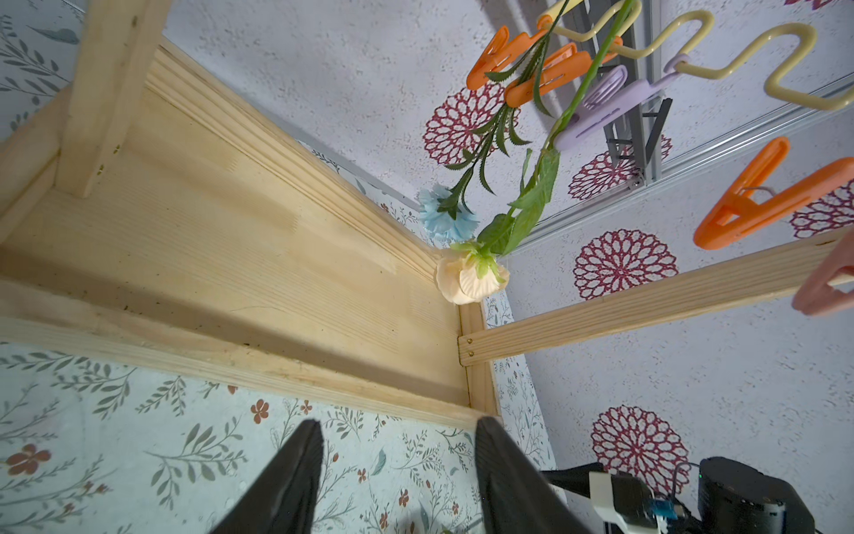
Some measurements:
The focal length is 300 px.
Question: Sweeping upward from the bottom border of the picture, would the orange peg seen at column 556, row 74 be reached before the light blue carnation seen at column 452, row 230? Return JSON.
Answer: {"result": "no"}

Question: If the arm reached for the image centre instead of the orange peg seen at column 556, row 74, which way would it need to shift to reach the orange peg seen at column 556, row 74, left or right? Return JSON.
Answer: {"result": "right"}

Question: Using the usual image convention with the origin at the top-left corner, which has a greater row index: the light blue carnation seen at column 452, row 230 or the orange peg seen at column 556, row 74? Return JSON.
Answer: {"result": "the light blue carnation"}

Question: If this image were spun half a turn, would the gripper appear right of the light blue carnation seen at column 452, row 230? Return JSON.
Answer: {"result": "yes"}

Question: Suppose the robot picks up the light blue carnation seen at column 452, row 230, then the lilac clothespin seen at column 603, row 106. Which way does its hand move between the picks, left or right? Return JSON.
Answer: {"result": "right"}

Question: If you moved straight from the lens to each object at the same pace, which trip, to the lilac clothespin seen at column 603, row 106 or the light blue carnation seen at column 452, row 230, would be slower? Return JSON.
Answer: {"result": "the light blue carnation"}

